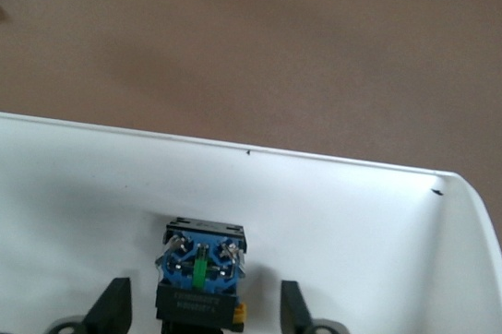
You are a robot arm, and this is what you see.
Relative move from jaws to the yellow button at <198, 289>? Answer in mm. 2 millimetres to the left / 12 millimetres up / 20 millimetres back
